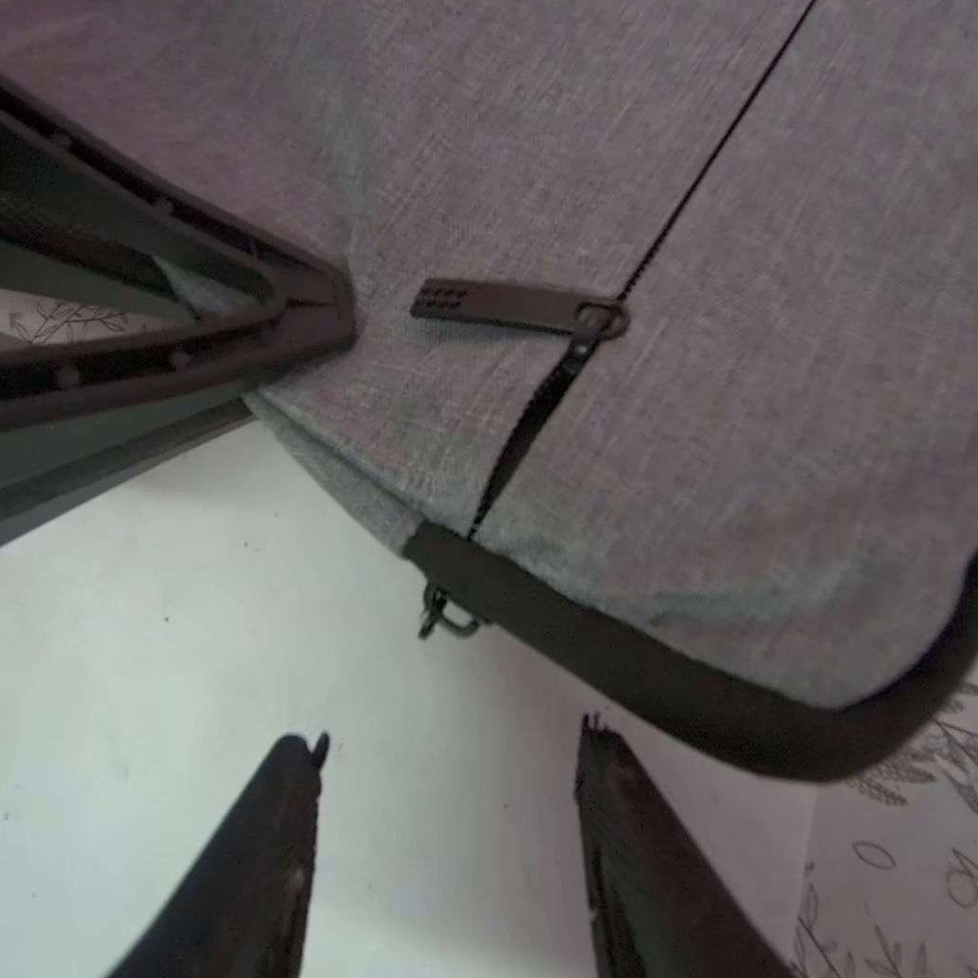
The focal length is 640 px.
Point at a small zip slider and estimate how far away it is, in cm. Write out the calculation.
Position in the image: (470, 302)
Edge pixels: (419, 291), (625, 329)
Size in pixels = √((625 − 419)² + (329 − 291)²) = 209 px
Actual size ≈ 3.5 cm
Depth = focal length × actual size ÷ size in pixels = 640 × 3.5 ÷ 209 = 10.7 cm
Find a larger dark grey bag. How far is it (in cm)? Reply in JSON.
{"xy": [766, 106], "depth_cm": 10.8}
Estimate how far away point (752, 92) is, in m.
0.109
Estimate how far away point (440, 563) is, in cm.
9.4
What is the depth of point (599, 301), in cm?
10.0
